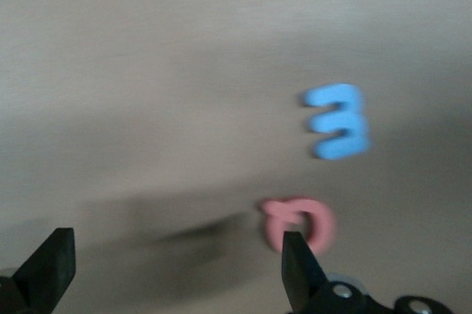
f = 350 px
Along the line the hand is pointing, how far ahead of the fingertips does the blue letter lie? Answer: 17 millimeters
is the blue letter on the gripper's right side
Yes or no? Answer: yes
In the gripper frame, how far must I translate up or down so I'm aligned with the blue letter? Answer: up 58 millimeters
